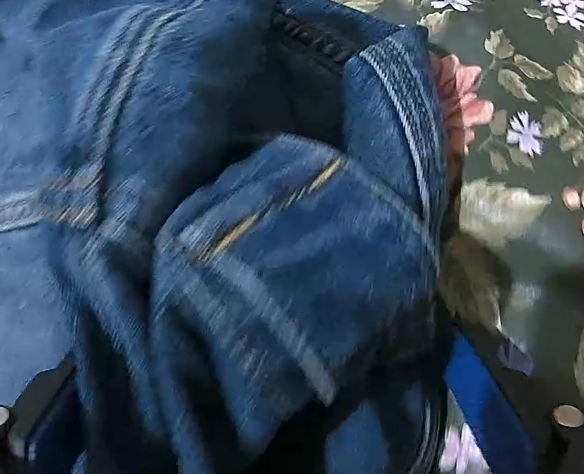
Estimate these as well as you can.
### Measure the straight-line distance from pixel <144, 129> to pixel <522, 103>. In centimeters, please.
12

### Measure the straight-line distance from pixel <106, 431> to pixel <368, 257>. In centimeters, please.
7

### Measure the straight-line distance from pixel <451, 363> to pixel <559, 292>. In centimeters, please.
4

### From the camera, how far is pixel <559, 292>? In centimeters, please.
10

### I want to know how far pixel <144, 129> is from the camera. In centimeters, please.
9

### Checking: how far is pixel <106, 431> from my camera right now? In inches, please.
3

